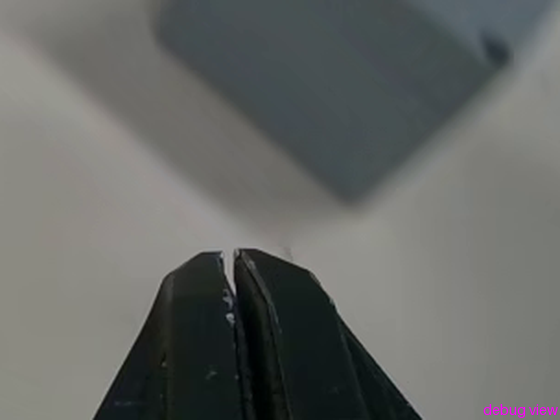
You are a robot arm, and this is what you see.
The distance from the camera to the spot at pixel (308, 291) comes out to 79 mm.
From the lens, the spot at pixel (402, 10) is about 156 mm away.
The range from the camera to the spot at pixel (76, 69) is 175 mm.
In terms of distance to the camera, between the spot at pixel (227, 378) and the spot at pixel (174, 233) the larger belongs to the spot at pixel (174, 233).
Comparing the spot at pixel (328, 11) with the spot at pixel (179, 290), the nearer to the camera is the spot at pixel (179, 290).
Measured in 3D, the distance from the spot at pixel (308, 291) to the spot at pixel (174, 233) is 91 mm.
